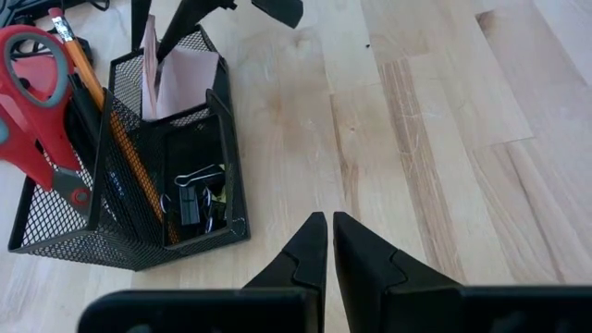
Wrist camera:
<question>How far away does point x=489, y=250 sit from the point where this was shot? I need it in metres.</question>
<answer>0.188</answer>
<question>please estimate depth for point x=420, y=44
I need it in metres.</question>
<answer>0.272</answer>
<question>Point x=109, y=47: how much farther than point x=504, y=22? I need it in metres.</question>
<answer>0.148</answer>
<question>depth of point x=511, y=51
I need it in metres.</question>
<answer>0.244</answer>
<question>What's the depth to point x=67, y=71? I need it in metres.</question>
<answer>0.185</answer>
